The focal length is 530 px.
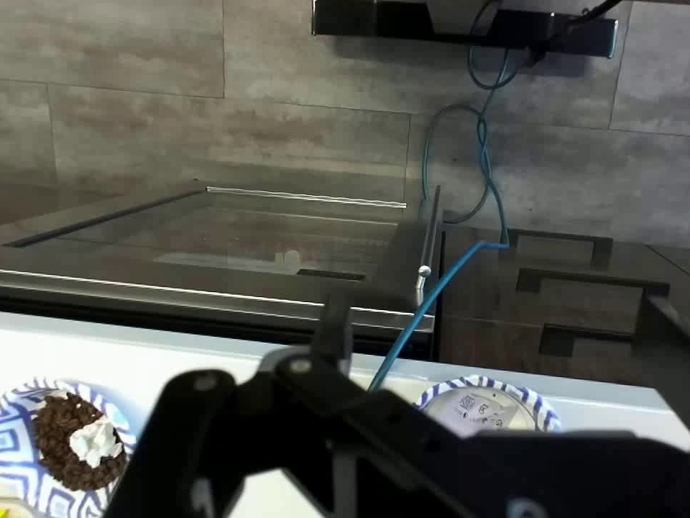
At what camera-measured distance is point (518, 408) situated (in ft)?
1.457

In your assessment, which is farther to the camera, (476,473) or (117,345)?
(117,345)

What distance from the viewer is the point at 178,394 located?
4.22 inches

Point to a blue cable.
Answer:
[397, 349]

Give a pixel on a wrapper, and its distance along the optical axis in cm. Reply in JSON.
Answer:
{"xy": [467, 409], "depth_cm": 45.8}

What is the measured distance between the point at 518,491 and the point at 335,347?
0.063 metres

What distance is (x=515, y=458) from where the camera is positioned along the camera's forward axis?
0.088 m

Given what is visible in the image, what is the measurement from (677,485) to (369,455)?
4.6cm

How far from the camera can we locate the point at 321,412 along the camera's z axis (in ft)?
0.320

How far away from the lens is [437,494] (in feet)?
0.237

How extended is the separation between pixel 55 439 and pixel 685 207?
5.160ft

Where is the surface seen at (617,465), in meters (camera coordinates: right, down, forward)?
(0.046, 0.035, 0.085)

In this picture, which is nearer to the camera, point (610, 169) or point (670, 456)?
point (670, 456)

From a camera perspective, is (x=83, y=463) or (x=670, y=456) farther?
(x=83, y=463)

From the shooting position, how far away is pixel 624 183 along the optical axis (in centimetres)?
145.2

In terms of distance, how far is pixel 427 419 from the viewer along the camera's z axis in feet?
0.297

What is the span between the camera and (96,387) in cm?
51.6

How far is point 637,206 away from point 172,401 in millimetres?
1624

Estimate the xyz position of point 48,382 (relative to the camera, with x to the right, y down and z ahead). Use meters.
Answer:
(-0.276, 0.116, 0.521)

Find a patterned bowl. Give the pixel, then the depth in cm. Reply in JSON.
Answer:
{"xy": [541, 411], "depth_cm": 43.1}
